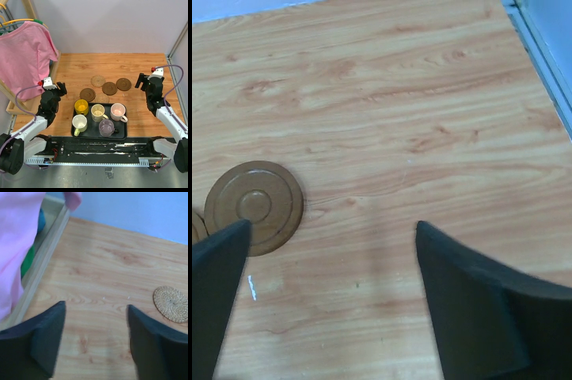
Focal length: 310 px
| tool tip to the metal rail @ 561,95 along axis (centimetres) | 26.8 |
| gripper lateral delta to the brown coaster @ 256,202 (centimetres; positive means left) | +9.2 |
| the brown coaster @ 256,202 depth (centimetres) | 34.1 |
